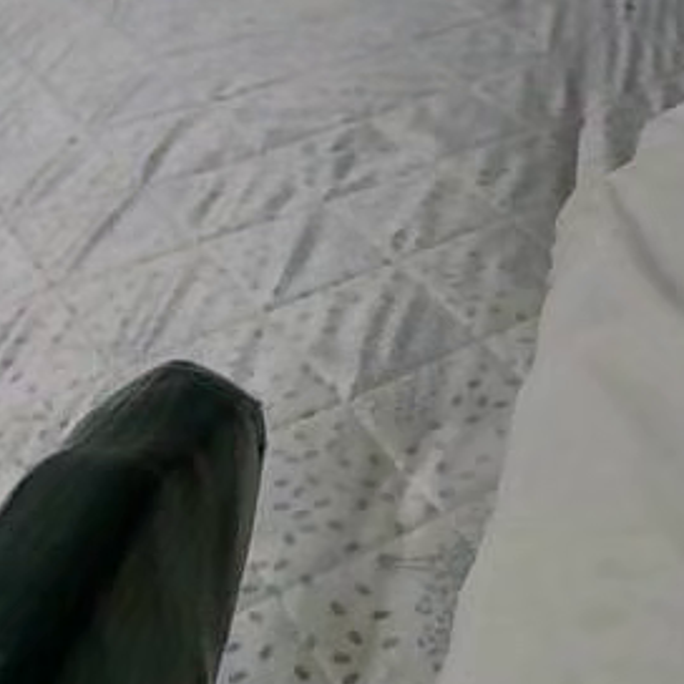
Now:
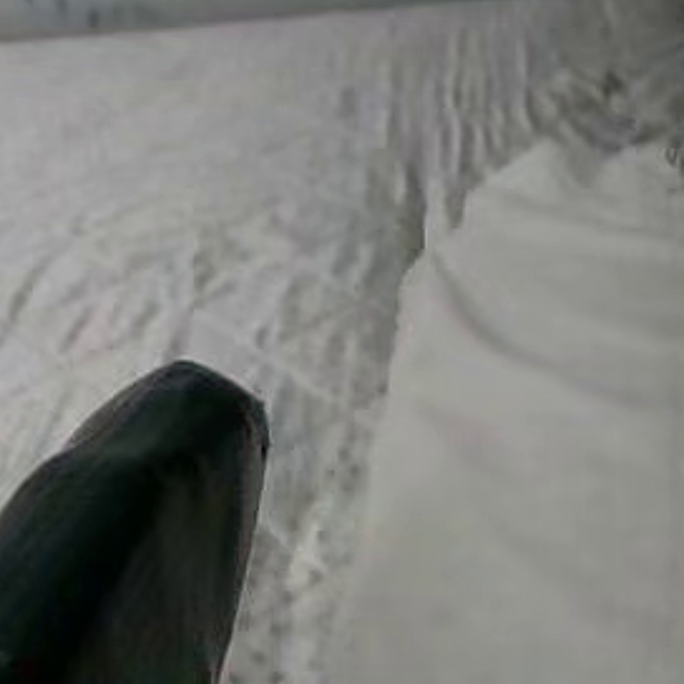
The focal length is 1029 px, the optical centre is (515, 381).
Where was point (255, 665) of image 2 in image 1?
[358, 597]
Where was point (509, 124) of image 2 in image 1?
[682, 44]
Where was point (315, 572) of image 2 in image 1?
[431, 505]
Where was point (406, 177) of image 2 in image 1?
[565, 87]
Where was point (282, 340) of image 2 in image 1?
[419, 248]
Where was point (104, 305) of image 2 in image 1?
[239, 180]
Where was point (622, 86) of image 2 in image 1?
out of view
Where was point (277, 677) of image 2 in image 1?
[381, 615]
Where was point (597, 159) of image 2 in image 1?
out of view
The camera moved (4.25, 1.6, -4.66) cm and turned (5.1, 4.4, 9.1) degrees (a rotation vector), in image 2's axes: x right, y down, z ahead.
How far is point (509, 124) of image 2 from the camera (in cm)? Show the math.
Match in image 1: (682, 44)
Lens distortion: small
With the camera's turn undone = (682, 44) rotated by (-5.1, -4.4, -9.1) degrees = (553, 129)
Parallax in x = 553 - 509 = 44 px
Pixels from centre = 553 - 515 = 38 px
Depth = (focal length · move right - pixels from centre · move ahead) / parallax = (1029 · 4.25 - 38 · (-4.66)) / 44 = (4373.25 - (-177.08)) / 44 = 4550.33 / 44 = 103.4 cm
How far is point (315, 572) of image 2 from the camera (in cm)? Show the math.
Match in image 1: (431, 505)
Lens distortion: small
With the camera's turn undone = (431, 505) rotated by (-5.1, -4.4, -9.1) degrees = (378, 619)
Parallax in x = 378 - 315 = 63 px
Pixels from centre = 378 - 515 = -137 px
Depth = (focal length · move right - pixels from centre · move ahead) / parallax = (1029 · 4.25 - (-137) · (-4.66)) / 63 = (4373.25 - 638.42) / 63 = 3734.83 / 63 = 59.3 cm
